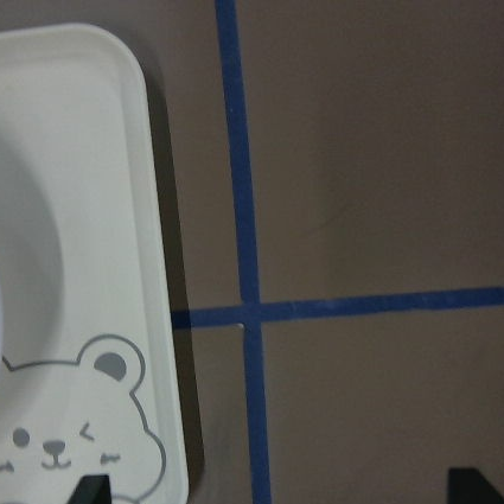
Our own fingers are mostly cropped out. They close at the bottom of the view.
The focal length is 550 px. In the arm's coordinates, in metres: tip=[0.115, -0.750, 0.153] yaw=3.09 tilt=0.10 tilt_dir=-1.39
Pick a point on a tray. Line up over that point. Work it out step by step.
Tray: pixel (33, 115)
Spot straight below the gripper: (263, 386)
Offset right in the image: about -0.118 m
Offset up in the image: about 0.146 m
Image right, in the arm's axes = (cos(yaw), sin(yaw)) = (cos(3.09), sin(3.09)) = (-0.999, 0.052)
Image up, in the arm's axes = (-sin(yaw), cos(yaw)) = (-0.052, -0.999)
Move = offset right * image right + offset up * image up = -0.118 * (-0.999, 0.052) + 0.146 * (-0.052, -0.999) = (0.110, -0.152) m
Goal = tip + move = (0.115, -0.750) + (0.110, -0.152) = (0.225, -0.902) m
Distance to move = sqrt(0.110^2 + (-0.152)^2) = 0.188 m
Lined up before moving (within 0.02 m)? 0.188 >= 0.02, so no
